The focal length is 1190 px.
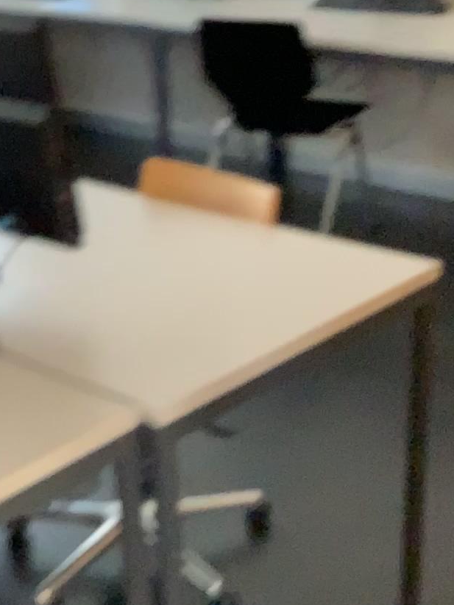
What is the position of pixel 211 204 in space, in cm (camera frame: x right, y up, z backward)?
(-3, 20, -247)

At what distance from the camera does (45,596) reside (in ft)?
7.76

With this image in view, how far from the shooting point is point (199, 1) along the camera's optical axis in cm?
479

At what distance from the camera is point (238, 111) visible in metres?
4.38

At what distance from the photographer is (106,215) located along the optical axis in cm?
244

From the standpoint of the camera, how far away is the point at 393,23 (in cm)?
417

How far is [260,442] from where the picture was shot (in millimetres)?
2974

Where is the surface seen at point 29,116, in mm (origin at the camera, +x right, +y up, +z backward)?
(-322, 302, -1942)

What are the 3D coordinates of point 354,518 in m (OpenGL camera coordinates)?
(0.29, -0.49, -2.69)

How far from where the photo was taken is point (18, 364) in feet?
5.81

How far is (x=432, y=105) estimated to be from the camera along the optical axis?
470 centimetres

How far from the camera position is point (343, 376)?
3.38m
